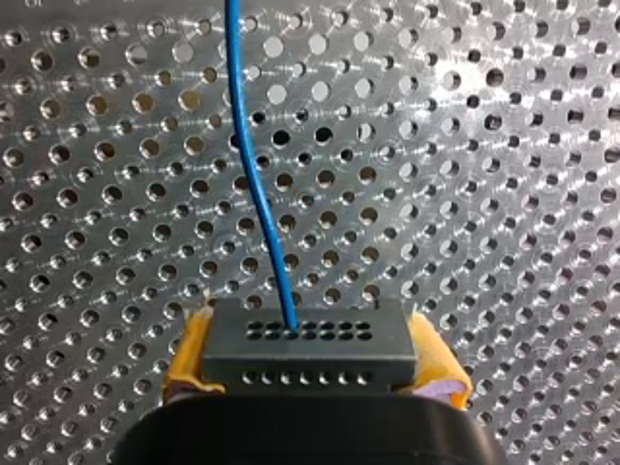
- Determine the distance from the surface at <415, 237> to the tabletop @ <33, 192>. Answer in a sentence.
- I get 7.1 inches.
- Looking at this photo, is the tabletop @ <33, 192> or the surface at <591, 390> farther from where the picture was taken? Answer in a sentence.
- The surface at <591, 390> is deeper.
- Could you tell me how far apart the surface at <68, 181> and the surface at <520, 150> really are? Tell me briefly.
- Roughly 8.4 inches.
